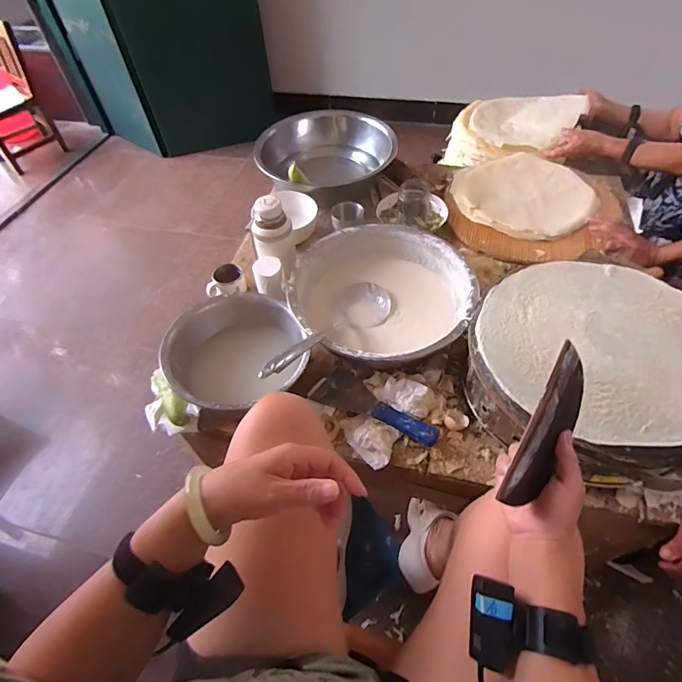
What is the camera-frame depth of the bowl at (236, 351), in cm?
78.9
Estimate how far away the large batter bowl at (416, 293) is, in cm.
85.5
